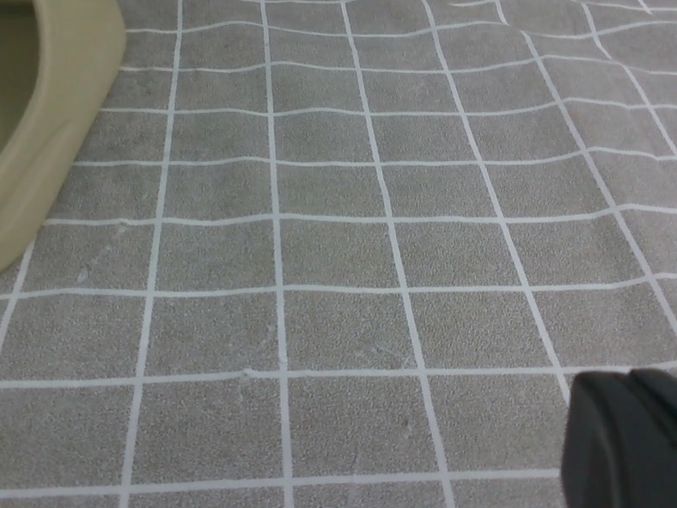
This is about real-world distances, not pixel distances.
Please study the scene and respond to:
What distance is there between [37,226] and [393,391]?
6.30 inches

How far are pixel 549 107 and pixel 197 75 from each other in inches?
7.23

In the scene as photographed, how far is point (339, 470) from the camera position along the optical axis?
25.0cm

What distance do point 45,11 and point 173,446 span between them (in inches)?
7.81

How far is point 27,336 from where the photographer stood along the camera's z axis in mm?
278

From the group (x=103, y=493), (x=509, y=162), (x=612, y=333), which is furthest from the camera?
(x=509, y=162)

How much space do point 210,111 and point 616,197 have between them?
0.196 metres

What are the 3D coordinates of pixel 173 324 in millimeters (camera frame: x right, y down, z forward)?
(-61, 26, 287)

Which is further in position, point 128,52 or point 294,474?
point 128,52

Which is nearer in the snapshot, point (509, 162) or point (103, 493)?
point (103, 493)

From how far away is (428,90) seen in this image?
41.1 centimetres

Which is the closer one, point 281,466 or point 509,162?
point 281,466

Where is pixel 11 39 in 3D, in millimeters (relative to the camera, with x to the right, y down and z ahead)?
(-163, -107, 381)

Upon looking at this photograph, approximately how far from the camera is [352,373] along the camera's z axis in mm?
277

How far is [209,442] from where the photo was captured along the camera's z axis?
25.3 cm

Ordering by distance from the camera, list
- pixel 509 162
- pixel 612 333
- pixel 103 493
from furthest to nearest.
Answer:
pixel 509 162
pixel 612 333
pixel 103 493

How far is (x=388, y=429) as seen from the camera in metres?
0.262

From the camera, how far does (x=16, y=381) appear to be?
26.4cm

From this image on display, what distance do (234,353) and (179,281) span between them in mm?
42

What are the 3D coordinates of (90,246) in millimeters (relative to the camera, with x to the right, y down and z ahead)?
(-101, -3, 313)

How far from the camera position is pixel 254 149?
0.367 meters

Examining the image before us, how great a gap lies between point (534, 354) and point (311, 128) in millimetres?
158

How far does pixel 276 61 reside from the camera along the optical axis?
422mm
